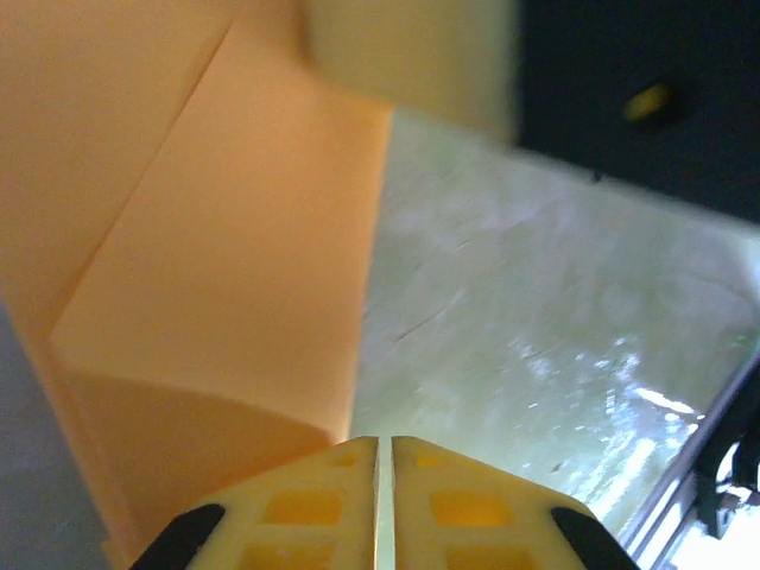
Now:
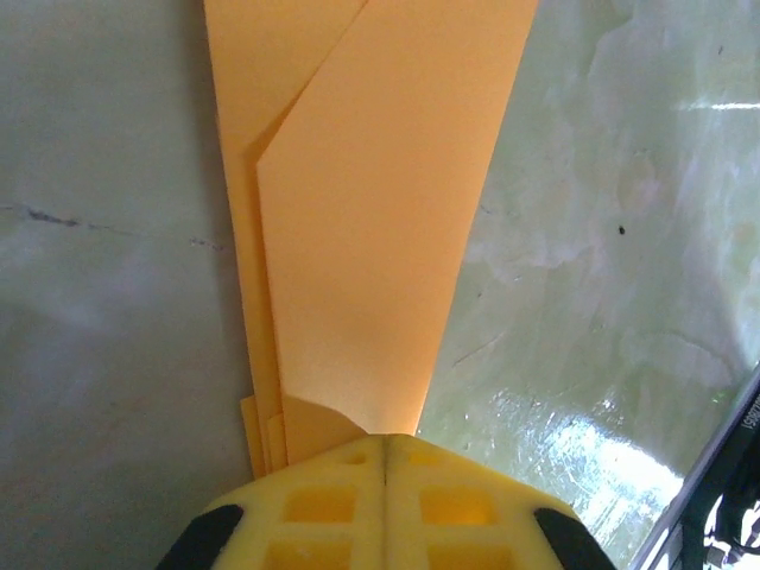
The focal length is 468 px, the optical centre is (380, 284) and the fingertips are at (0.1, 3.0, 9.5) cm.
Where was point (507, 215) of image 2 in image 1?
[443, 177]
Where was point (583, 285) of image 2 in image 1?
[549, 243]
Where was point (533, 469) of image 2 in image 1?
[507, 437]
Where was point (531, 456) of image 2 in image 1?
[503, 424]
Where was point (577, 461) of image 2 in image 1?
[559, 424]
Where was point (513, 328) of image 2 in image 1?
[465, 296]
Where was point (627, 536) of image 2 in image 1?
[629, 489]
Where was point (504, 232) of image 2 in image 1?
[441, 195]
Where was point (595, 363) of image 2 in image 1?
[572, 323]
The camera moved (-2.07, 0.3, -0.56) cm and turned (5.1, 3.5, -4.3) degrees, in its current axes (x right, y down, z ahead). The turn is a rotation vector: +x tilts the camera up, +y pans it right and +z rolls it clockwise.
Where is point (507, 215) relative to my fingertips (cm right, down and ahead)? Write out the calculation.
Match in image 1: (443, 177)
Lens distortion: small
Corrected for the turn = (443, 177) rotated by (-5.1, -3.5, 4.3) degrees = (419, 224)
Disparity in x = 419 - 507 = -88 px
Pixels from centre = 419 - 380 = 39 px
Depth = (focal length × move right - pixels from centre × move ahead) / disparity = (468 × (-2.07) - 39 × (-0.56)) / (-88) = (-968.76 - (-21.84)) / (-88) = -946.92 / (-88) = 10.8 cm
Right of the camera = (x - centre x) × depth / focal length = (507 - 380) × 10.8 / 468 = 2.9 cm
Down from the camera = (y - centre y) × depth / focal length = (215 - 284) × 10.8 / 468 = -1.6 cm
Offset = (right, down, depth) - fingertips = (2.9, -1.6, 10.8) - (0.1, 3.0, 9.5) = (2.8, -4.6, 1.3) cm
Between the fingers? no
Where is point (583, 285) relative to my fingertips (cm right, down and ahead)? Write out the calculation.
Match in image 1: (549, 243)
Lens distortion: small
Corrected for the turn = (549, 243) rotated by (-5.1, -3.5, 4.3) degrees = (518, 297)
Disparity in x = 518 - 583 = -65 px
Pixels from centre = 518 - 380 = 138 px
Depth = (focal length × move right - pixels from centre × move ahead) / disparity = (468 × (-2.07) - 138 × (-0.56)) / (-65) = (-968.76 - (-77.28)) / (-65) = -891.48 / (-65) = 13.7 cm
Right of the camera = (x - centre x) × depth / focal length = (583 - 380) × 13.7 / 468 = 5.9 cm
Down from the camera = (y - centre y) × depth / focal length = (285 - 284) × 13.7 / 468 = 0.0 cm
Offset = (right, down, depth) - fingertips = (5.9, 0.0, 13.7) - (0.1, 3.0, 9.5) = (5.8, -3.0, 4.2) cm
Between the fingers? no
